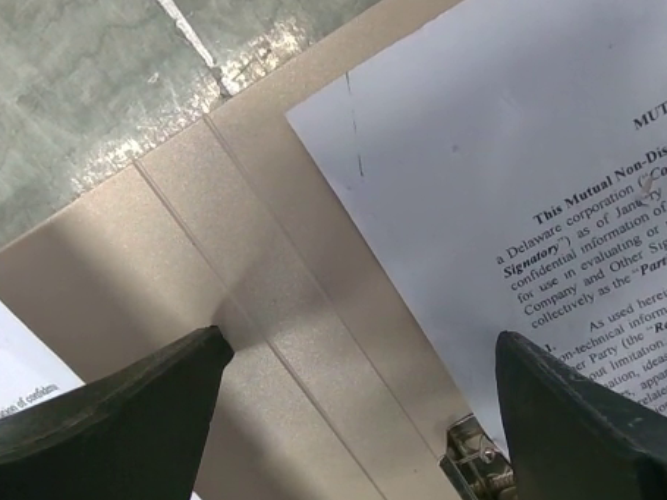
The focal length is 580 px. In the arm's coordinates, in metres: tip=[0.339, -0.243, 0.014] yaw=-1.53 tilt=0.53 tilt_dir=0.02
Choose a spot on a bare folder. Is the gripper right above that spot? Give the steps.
Bare folder: at (279, 358)
Going straight down, the gripper lands at: (355, 338)
Gap right in the picture ≈ -0.020 m
Gap up in the picture ≈ -0.006 m
Picture right, in the arm's axes = (cos(yaw), sin(yaw)) = (cos(-1.53), sin(-1.53)) = (0.041, -0.999)
Picture up, in the arm's axes = (-sin(yaw), cos(yaw)) = (0.999, 0.041)
Move = gap right * picture right + gap up * picture up = -0.020 * (0.041, -0.999) + (-0.006) * (0.999, 0.041) = (-0.007, 0.020) m
Target = tip + move = (0.339, -0.243) + (-0.007, 0.020) = (0.332, -0.223) m
Distance to move = sqrt((-0.007)^2 + 0.020^2) = 0.021 m
Lined up (within 0.02 m)? 0.021 >= 0.02, so no
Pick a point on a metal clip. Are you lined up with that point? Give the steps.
Metal clip: at (483, 474)
Going straight down, the gripper lands at: (355, 338)
Gap right in the picture ≈ 0.036 m
Gap up in the picture ≈ -0.044 m
Picture right, in the arm's axes = (cos(yaw), sin(yaw)) = (cos(-1.53), sin(-1.53)) = (0.041, -0.999)
Picture up, in the arm's axes = (-sin(yaw), cos(yaw)) = (0.999, 0.041)
Move = gap right * picture right + gap up * picture up = 0.036 * (0.041, -0.999) + (-0.044) * (0.999, 0.041) = (-0.042, -0.038) m
Target = tip + move = (0.339, -0.243) + (-0.042, -0.038) = (0.297, -0.281) m
Distance to move = sqrt((-0.042)^2 + (-0.038)^2) = 0.057 m
Lined up (within 0.02 m)? 0.057 >= 0.02, so no
